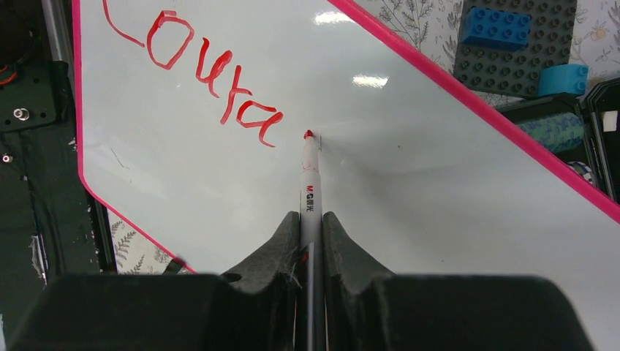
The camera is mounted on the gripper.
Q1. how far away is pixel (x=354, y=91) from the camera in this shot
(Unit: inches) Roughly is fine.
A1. Roughly 6 in from the viewpoint.

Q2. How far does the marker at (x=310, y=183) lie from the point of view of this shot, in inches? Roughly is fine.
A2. The camera is 6 in from the marker at (x=310, y=183).

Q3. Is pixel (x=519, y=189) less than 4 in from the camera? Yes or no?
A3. No

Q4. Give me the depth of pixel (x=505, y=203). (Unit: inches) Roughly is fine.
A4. 6 in from the camera.

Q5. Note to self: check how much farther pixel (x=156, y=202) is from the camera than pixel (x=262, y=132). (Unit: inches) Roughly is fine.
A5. Around 4 in, I think.

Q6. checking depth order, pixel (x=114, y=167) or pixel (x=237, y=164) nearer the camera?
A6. Pixel (x=237, y=164), by the look of it.

